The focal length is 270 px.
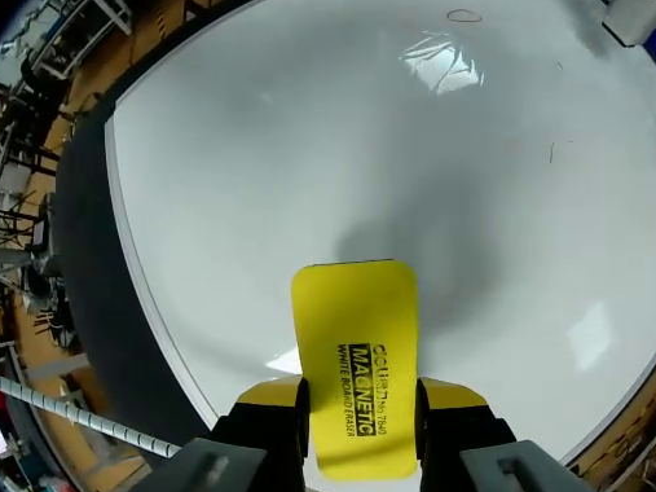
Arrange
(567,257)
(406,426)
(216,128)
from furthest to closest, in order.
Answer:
(216,128)
(567,257)
(406,426)

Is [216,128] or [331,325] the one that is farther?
[216,128]

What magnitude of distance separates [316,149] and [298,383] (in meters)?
0.143

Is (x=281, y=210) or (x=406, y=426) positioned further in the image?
(x=281, y=210)

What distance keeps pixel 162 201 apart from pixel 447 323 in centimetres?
23.1

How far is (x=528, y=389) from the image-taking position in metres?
0.138

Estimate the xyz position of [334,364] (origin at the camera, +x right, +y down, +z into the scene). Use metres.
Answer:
(0.002, 0.043, 0.093)

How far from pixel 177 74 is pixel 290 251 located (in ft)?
0.752

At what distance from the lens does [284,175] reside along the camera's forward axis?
0.178 metres

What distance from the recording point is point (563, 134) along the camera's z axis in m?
0.149

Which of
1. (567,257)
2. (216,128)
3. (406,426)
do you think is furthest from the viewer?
(216,128)

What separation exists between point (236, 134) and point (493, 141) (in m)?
0.189

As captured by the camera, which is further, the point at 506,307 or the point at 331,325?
the point at 506,307

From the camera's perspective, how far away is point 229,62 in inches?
7.83

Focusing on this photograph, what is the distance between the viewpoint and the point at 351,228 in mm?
168

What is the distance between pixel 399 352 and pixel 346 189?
110mm

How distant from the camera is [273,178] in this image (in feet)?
0.587

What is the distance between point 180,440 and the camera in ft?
0.573

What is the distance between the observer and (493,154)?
158 millimetres

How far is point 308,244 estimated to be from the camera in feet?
0.561

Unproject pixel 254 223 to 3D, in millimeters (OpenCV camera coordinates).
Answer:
(-49, -15, 178)

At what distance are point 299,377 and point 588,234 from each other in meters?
0.226

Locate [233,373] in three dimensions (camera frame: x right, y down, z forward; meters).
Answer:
(-0.070, 0.089, 0.172)
